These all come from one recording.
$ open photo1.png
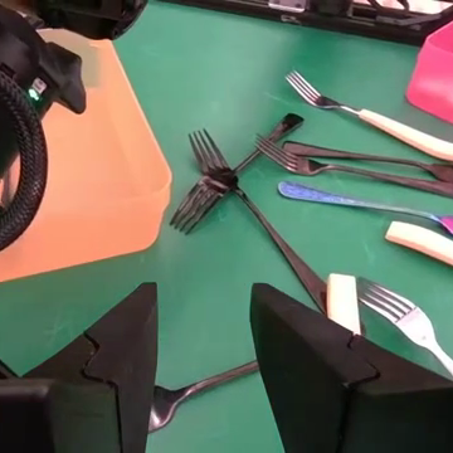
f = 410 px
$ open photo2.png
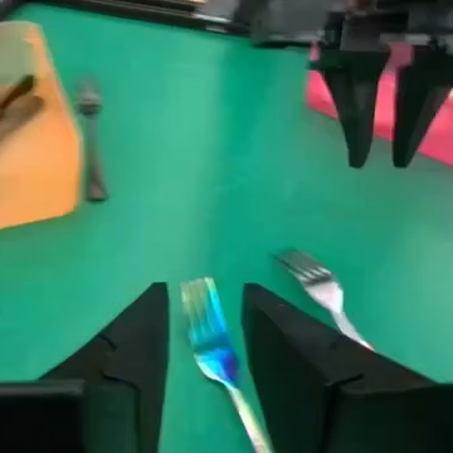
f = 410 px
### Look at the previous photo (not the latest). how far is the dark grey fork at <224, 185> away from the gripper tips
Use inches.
10.0 in

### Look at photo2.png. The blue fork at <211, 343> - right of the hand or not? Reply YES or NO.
YES

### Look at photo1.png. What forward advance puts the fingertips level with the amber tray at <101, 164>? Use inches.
11.0 in

